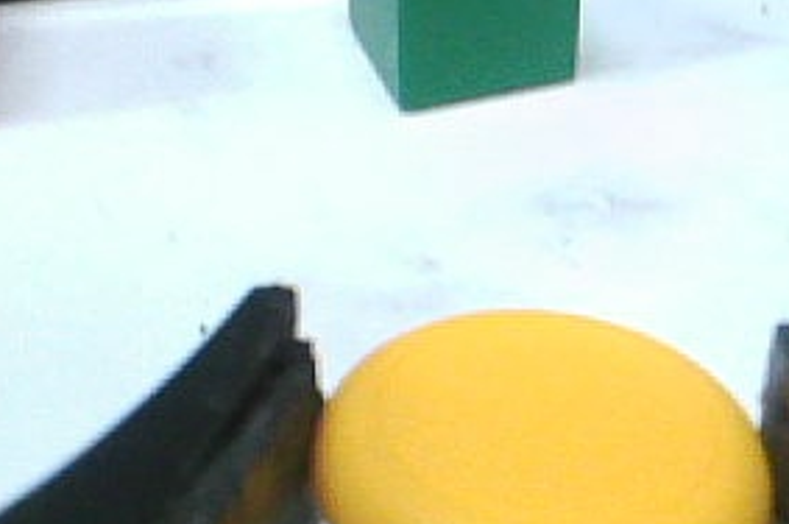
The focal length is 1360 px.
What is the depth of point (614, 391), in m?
0.113
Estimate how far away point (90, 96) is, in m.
0.345
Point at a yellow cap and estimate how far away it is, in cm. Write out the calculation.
Position in the image: (539, 475)
Edges: (316, 480), (768, 480)
Size in the image = 768 - 316 = 452 px
True size ≈ 3.5 cm
Distance = focal length · true size / size in the image = 1360 · 3.5 / 452 = 10.5 cm
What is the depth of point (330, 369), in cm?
27.0
